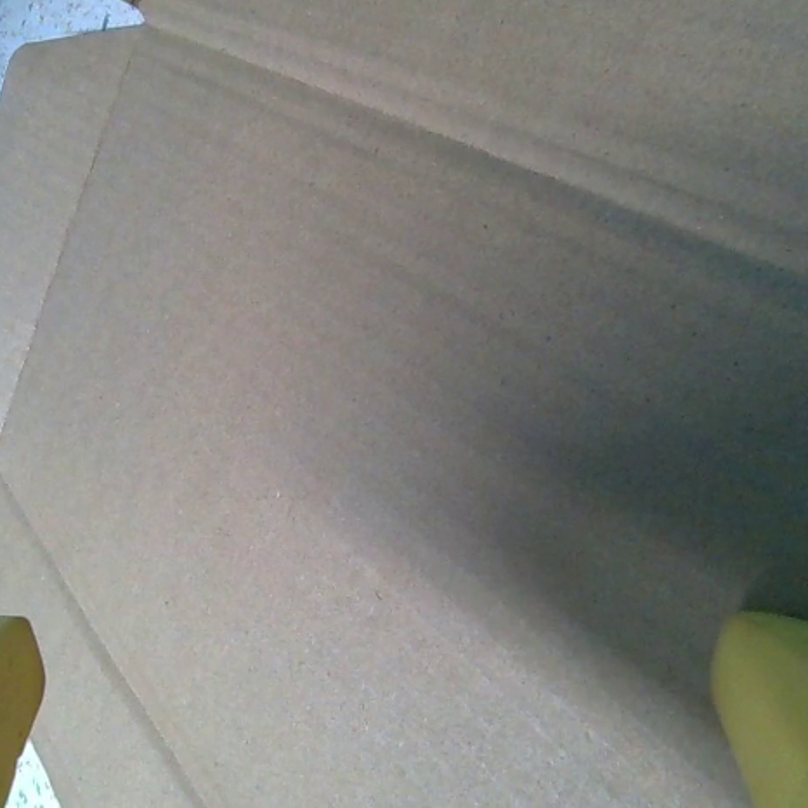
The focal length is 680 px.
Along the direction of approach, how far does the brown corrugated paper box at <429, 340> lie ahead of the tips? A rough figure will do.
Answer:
5 centimeters.
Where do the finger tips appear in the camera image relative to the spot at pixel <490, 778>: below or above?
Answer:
Above.
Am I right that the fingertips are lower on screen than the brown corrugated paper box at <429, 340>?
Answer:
Yes.
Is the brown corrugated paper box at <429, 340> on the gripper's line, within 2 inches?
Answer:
Yes.
